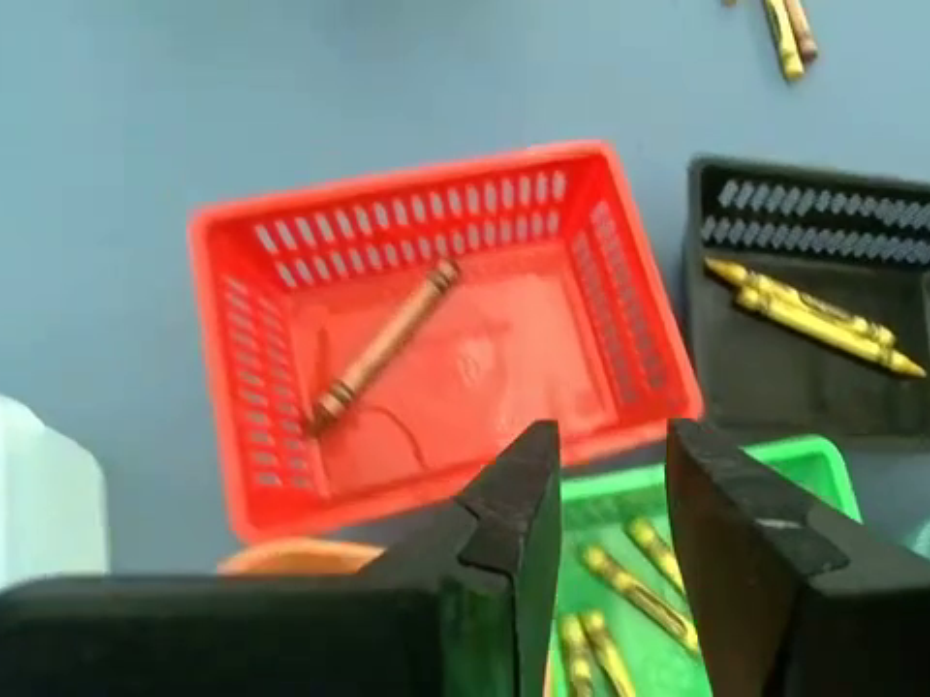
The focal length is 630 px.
If a pan meant to centre the yellow crayon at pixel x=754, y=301 went the right way but far too far, which edge of the view would the yellow crayon drift toward, right or left?
Answer:
left
To shove the black basket at pixel x=921, y=254 toward the middle of the image, which side of it do you press on, left or right?
Answer:
right
